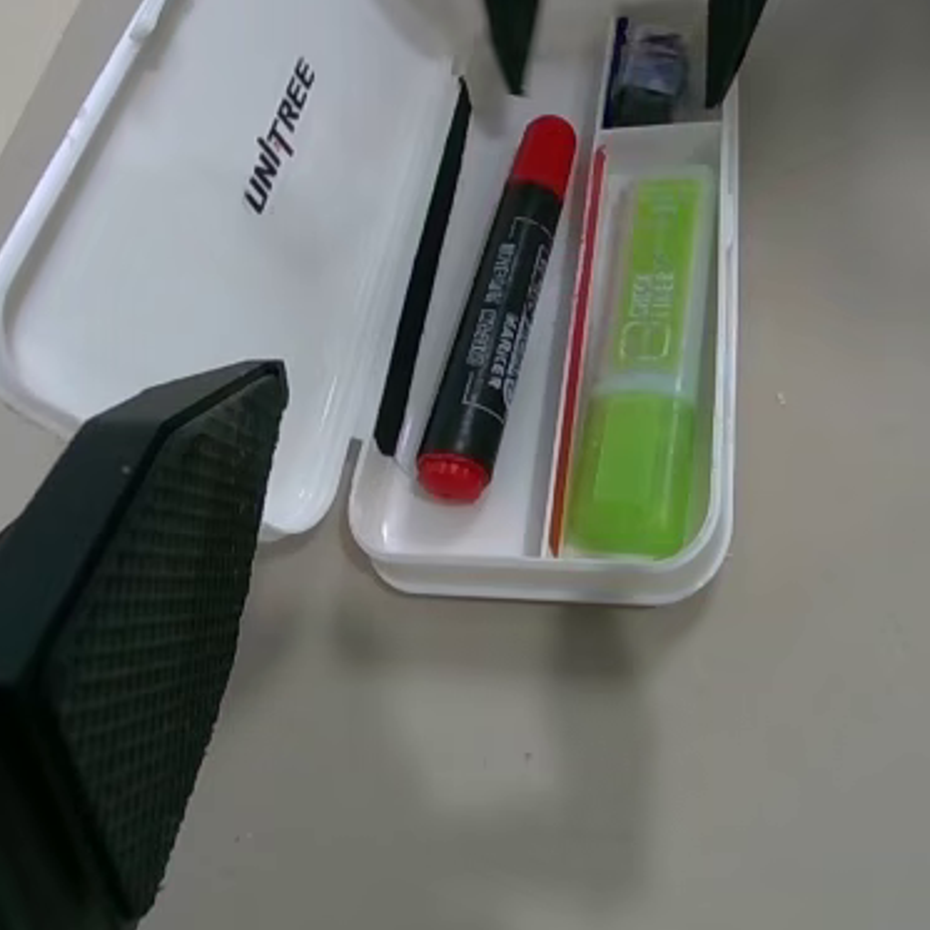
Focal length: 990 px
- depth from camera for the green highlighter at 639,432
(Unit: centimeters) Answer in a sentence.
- The distance between the lens and the green highlighter at 639,432 is 21.7 centimeters.
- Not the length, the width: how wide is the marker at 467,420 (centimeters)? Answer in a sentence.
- A gripper closing on the marker at 467,420 needs an opening of about 1.7 centimeters.
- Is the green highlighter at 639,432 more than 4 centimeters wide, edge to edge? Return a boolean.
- false
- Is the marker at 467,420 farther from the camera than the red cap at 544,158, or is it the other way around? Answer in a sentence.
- In this photo, of the marker at 467,420 and the red cap at 544,158, the more distant one is the red cap.
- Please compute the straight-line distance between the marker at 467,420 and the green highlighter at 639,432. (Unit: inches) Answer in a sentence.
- Taking depth into account, the marker at 467,420 and the green highlighter at 639,432 are 1.6 inches apart.
